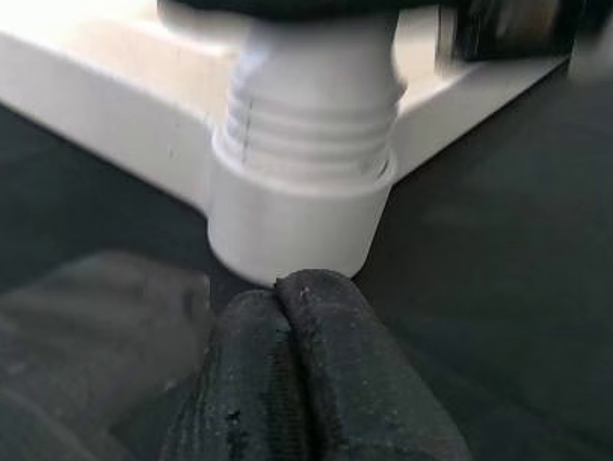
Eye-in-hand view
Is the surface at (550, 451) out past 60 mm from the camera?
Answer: Yes.
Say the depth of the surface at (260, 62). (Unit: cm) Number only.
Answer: 14.2
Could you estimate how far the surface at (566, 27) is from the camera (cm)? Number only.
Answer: 13.6
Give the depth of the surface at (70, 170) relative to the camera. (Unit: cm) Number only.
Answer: 20.7
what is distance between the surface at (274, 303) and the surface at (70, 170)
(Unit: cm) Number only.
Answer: 14.5
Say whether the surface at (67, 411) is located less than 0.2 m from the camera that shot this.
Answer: Yes.
